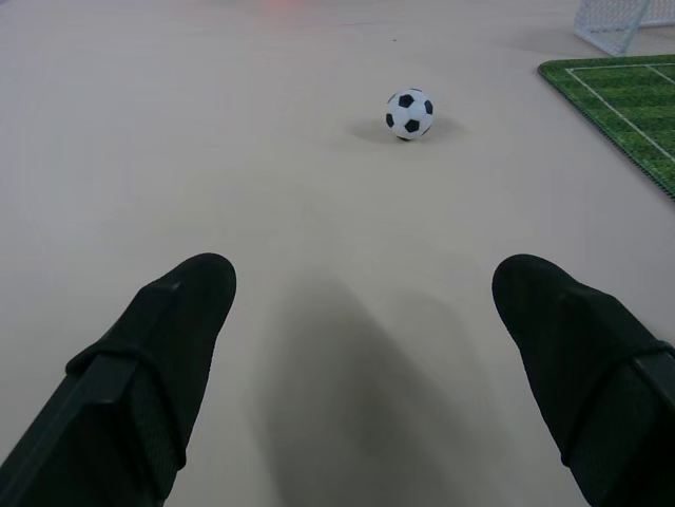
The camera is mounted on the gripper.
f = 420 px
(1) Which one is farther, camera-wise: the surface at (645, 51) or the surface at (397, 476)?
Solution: surface at (645, 51)
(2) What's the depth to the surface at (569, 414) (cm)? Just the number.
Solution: 7.4
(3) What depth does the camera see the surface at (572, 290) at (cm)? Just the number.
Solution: 7.5
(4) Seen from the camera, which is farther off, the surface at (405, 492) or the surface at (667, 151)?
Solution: surface at (667, 151)
